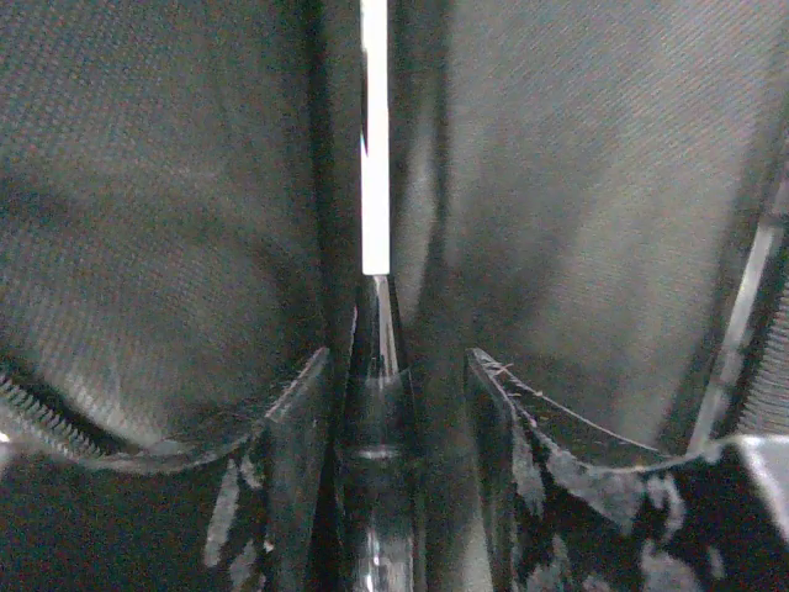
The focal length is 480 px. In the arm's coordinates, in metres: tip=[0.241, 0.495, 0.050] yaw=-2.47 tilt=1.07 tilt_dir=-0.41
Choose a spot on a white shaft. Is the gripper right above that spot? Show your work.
White shaft: pixel (374, 137)
Going straight down, the gripper lands at: (439, 358)
Error right in the picture: about 0.015 m (measured parallel to the ground, though from here the point appears left of the landing spot)
Error up in the picture: about 0.061 m
Picture right, in the arm's axes = (cos(yaw), sin(yaw)) = (cos(-2.47), sin(-2.47)) = (-0.783, -0.622)
Picture up, in the arm's axes = (-sin(yaw), cos(yaw)) = (0.622, -0.783)
Move = error right * picture right + error up * picture up = 0.015 * (-0.783, -0.622) + 0.061 * (0.622, -0.783) = (0.026, -0.057) m
New position = tip + move = (0.241, 0.495) + (0.026, -0.057) = (0.267, 0.438) m
Distance to move = sqrt(0.026^2 + (-0.057)^2) = 0.063 m
Lined up (within 0.02 m)? 0.063 >= 0.02, so no
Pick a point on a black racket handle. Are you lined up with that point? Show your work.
Black racket handle: pixel (374, 407)
Going straight down, the gripper lands at: (439, 358)
Error right in the picture: about 0.014 m (measured parallel to the ground, though from here the point appears left of the landing spot)
Error up in the picture: about -0.008 m
Picture right, in the arm's axes = (cos(yaw), sin(yaw)) = (cos(-2.47), sin(-2.47)) = (-0.783, -0.622)
Picture up, in the arm's axes = (-sin(yaw), cos(yaw)) = (0.622, -0.783)
Move = error right * picture right + error up * picture up = 0.014 * (-0.783, -0.622) + (-0.008) * (0.622, -0.783) = (-0.016, -0.002) m
New position = tip + move = (0.241, 0.495) + (-0.016, -0.002) = (0.225, 0.493) m
Distance to move = sqrt((-0.016)^2 + (-0.002)^2) = 0.016 m
Lined up (within 0.02 m)? 0.016 < 0.02, so yes
